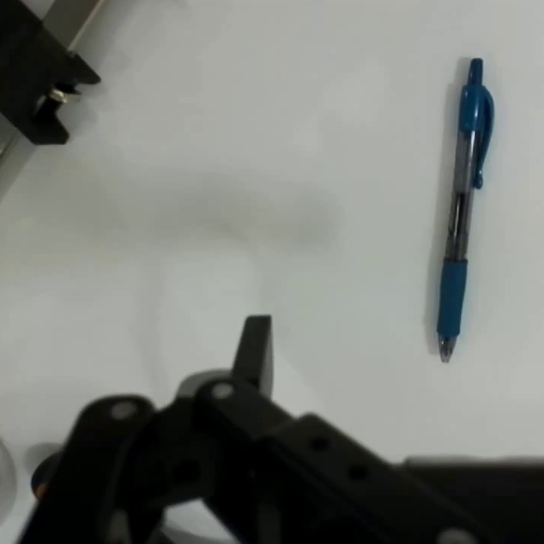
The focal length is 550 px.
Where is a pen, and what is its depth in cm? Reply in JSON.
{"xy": [474, 134], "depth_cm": 23.9}
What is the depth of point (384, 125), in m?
0.25
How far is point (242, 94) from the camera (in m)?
0.26
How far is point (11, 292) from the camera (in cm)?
31.3
